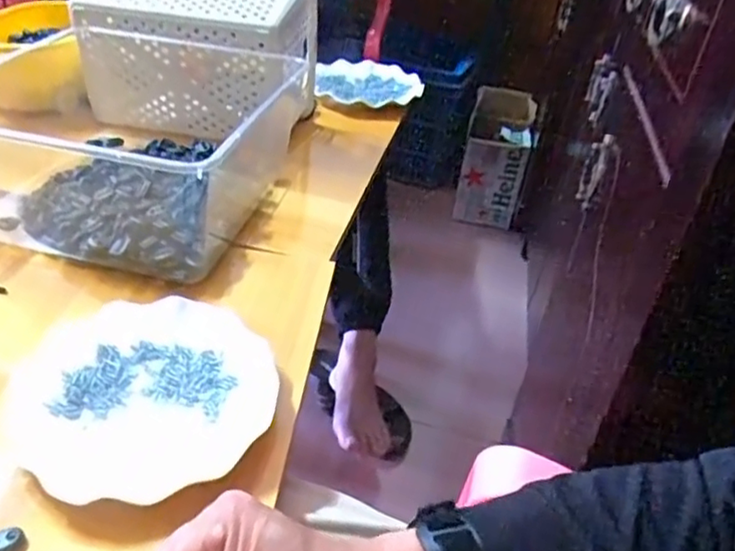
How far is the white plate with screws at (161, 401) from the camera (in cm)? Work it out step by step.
Edge pixels: (7, 404), (276, 404)
True span ≈ 20.2 cm
Apparent span = 276 − 7 = 269 px
Focal length ≈ 640 px
Distance = focal length × true span / apparent span = 640 × 20.2 / 269 = 48.1 cm
